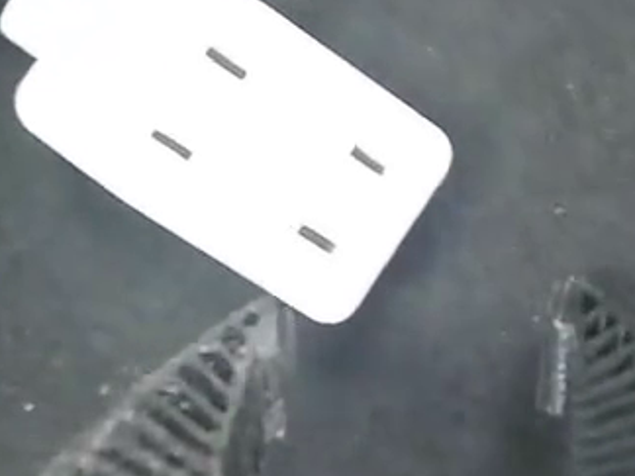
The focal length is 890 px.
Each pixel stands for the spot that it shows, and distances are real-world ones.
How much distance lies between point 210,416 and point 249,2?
5.3cm

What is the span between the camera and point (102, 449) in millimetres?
99

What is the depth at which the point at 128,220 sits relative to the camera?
0.13 metres

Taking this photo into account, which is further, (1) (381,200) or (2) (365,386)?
(2) (365,386)

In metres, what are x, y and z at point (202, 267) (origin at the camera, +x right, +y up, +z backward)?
(-0.017, -0.004, -0.134)

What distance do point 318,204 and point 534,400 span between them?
0.172 feet

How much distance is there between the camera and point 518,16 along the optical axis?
13.1cm

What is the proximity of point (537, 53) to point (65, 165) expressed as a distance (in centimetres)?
7.1

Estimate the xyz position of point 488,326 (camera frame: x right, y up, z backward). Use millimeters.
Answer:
(27, -14, -139)

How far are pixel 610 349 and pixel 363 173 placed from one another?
0.04 metres

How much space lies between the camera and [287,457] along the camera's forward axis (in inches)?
5.50

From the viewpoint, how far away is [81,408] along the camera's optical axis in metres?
0.14

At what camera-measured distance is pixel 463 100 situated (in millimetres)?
132

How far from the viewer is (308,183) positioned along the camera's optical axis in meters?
0.12

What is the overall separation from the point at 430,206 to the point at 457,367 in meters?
0.03

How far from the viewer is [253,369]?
0.375ft

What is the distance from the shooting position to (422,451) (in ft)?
0.46

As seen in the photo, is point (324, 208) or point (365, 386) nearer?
point (324, 208)

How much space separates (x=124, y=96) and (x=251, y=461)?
0.05 metres

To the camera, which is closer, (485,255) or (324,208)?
(324,208)

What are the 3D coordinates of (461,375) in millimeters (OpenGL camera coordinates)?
(23, -22, -140)
